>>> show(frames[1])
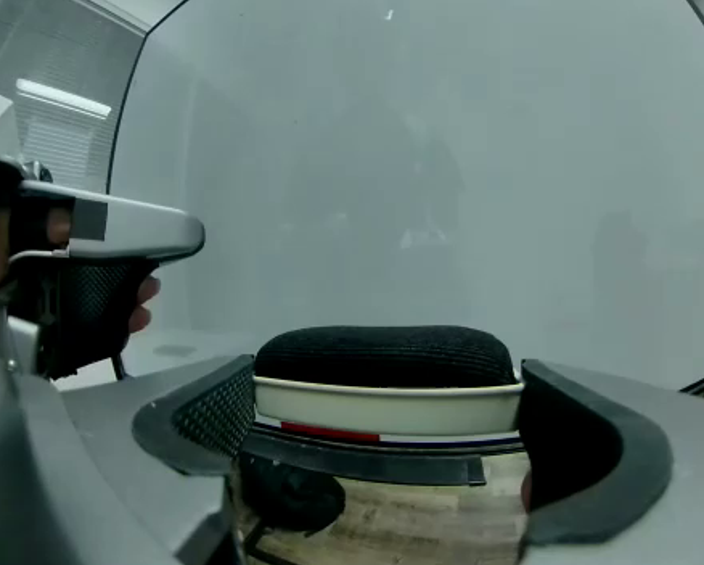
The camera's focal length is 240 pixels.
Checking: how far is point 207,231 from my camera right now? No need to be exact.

254 mm

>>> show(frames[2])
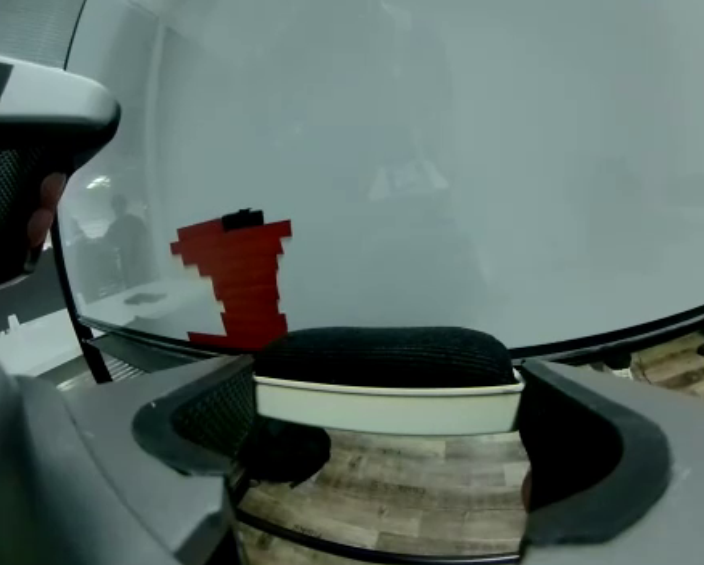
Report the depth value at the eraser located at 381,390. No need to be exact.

87 mm

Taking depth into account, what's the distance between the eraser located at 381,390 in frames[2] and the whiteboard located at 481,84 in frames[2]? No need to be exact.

136 mm

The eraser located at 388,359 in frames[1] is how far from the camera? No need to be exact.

84 mm

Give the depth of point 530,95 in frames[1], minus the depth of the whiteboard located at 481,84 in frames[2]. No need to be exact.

50 mm

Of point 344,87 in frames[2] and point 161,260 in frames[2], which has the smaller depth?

point 344,87 in frames[2]

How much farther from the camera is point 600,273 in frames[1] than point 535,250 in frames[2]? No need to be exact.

37 mm

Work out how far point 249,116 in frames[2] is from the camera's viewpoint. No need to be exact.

117 mm

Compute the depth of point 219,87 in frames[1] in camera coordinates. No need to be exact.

235 mm

